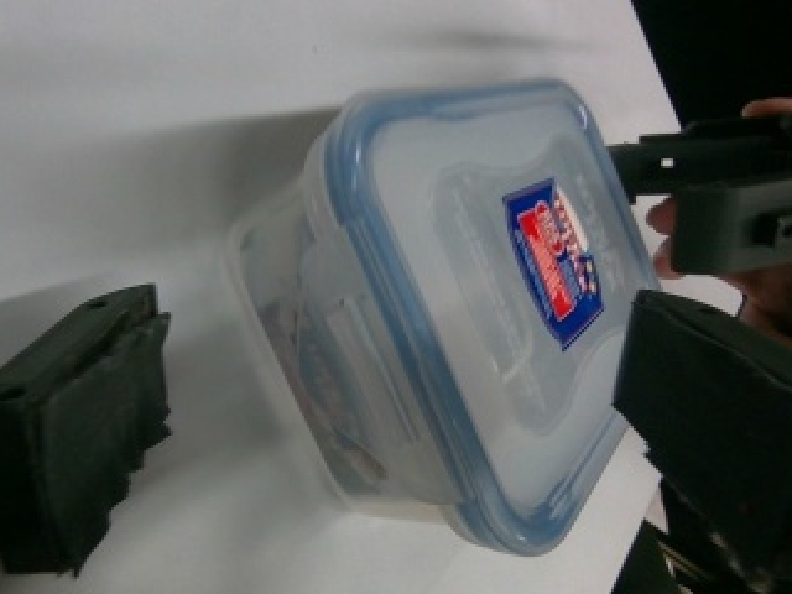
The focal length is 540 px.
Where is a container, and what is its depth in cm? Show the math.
Location: (444, 266)
Edge pixels: (364, 94), (571, 525)
Span in pixels = sqrt((571 - 364)^2 + (525 - 94)^2) = 478 px
Actual span: about 9.3 cm
Depth = focal length * actual span / span in pixels = 540 * 9.3 / 478 = 10.5 cm
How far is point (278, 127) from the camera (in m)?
0.15
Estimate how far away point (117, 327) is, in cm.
8.1
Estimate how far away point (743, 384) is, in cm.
6.7
